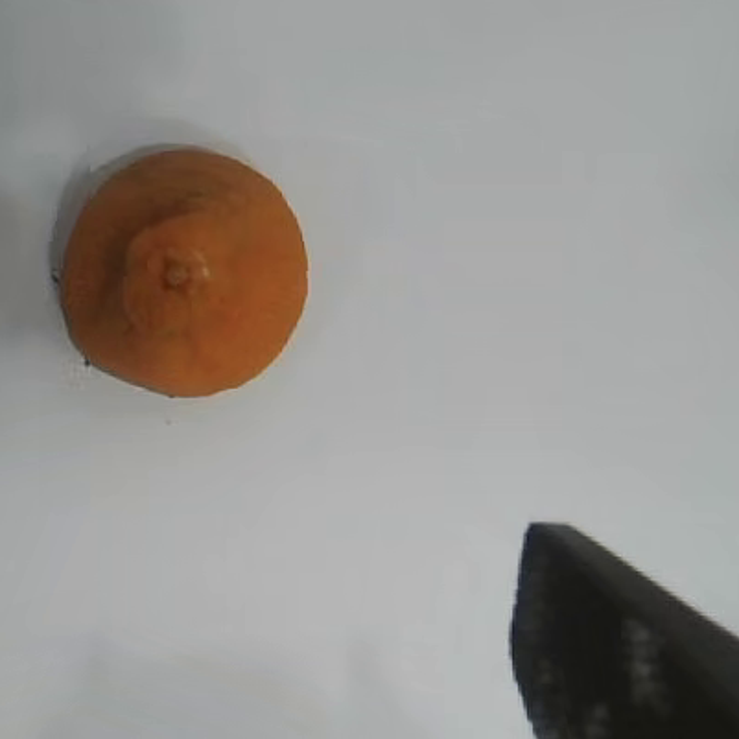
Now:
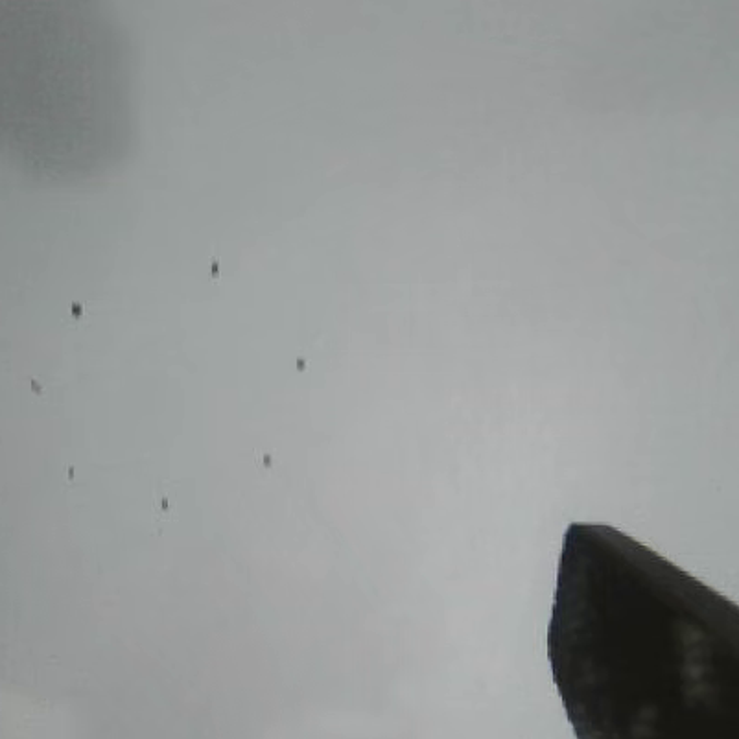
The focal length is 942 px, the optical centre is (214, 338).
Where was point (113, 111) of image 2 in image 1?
[125, 43]
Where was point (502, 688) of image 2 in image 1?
[502, 575]
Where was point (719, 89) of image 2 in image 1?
[649, 8]
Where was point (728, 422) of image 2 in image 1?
[697, 305]
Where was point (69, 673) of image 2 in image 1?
[82, 557]
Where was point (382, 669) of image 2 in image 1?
[382, 555]
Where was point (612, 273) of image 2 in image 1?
[571, 169]
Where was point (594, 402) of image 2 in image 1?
[566, 288]
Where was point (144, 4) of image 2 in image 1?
out of view
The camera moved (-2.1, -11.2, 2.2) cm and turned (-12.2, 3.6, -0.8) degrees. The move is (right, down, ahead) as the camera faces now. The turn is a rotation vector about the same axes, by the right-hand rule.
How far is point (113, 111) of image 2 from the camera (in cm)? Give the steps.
Match in image 1: (125, 43)
Lens distortion: small
Without the rotation = (125, 43) rotated by (12.2, -3.6, 0.8) degrees = (59, -202)
Parallax in y = -202 - 111 = -313 px
Pixels from centre = -202 - 338 = -540 px
Depth = (focal length * move down - pixels from centre * move ahead) / parallax = (942 * (-11.2) - (-540) * 2.2) / (-313) = (-10550.4 - (-1188)) / (-313) = -9362.4 / (-313) = 29.9 cm
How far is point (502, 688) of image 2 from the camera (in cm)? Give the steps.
Match in image 1: (502, 575)
Lens distortion: small
Without the rotation = (502, 575) rotated by (12.2, -3.6, 0.8) degrees = (429, 371)
Parallax in y = 371 - 688 = -317 px
Pixels from centre = 371 - 338 = 33 px
Depth = (focal length * move down - pixels from centre * move ahead) / parallax = (942 * (-11.2) - 33 * 2.2) / (-317) = (-10550.4 - 72.6) / (-317) = -10623 / (-317) = 33.5 cm
